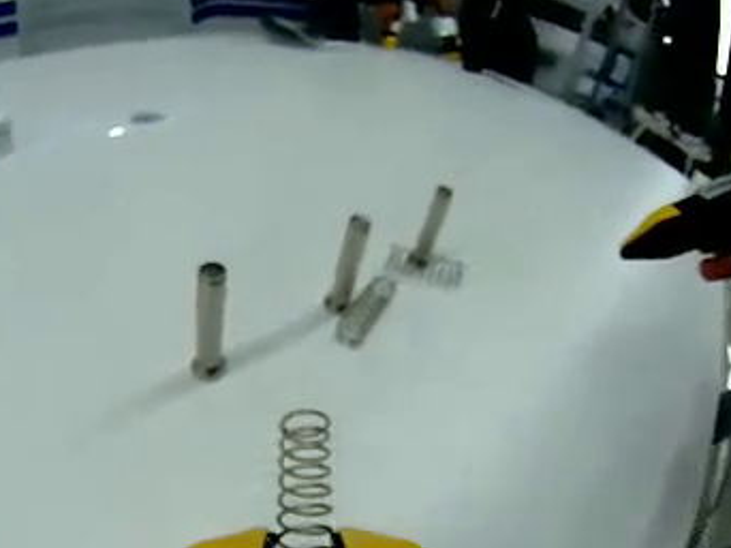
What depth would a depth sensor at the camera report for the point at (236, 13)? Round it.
Around 7 feet.
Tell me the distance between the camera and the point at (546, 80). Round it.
Maybe 7 feet.
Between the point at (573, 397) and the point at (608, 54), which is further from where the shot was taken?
It's the point at (608, 54).
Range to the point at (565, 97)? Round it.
7 feet from the camera.
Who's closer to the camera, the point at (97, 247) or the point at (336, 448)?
I'd say the point at (336, 448).
